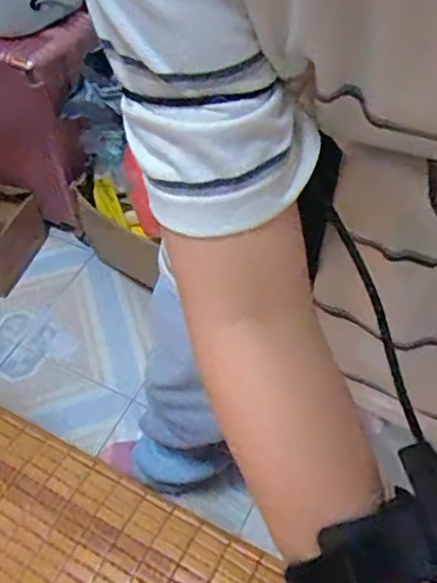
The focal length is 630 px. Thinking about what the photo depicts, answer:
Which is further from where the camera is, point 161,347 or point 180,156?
point 161,347

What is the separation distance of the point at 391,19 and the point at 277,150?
0.073 meters

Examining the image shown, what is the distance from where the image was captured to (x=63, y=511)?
0.649 metres

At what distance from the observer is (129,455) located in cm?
119.3

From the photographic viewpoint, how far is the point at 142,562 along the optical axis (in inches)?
24.31

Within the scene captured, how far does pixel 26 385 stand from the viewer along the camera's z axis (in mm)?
1341

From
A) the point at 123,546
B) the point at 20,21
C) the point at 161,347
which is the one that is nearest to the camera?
the point at 123,546

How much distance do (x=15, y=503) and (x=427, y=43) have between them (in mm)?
599

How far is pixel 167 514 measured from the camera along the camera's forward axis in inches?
25.42

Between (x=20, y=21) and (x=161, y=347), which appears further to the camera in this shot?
(x=20, y=21)

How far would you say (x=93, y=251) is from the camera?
157.8 cm

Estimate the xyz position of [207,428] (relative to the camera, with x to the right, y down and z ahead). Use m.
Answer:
(-0.015, 0.163, 0.771)

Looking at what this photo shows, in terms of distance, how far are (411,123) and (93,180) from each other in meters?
1.094

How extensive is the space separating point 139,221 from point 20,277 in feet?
1.250

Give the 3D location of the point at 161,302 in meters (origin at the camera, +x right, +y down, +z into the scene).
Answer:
(-0.059, 0.011, 0.651)

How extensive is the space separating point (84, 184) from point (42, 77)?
0.234 m

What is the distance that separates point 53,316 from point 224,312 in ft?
3.921

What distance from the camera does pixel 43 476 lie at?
67.4 centimetres

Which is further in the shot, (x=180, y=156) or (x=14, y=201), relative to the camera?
(x=14, y=201)

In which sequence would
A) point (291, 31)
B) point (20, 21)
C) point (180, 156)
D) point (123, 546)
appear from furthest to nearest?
point (20, 21) > point (123, 546) > point (180, 156) > point (291, 31)

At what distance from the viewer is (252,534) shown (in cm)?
113.1

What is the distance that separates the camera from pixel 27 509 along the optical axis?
0.653 m

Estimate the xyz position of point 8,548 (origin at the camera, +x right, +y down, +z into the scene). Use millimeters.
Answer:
(-209, 254, 632)
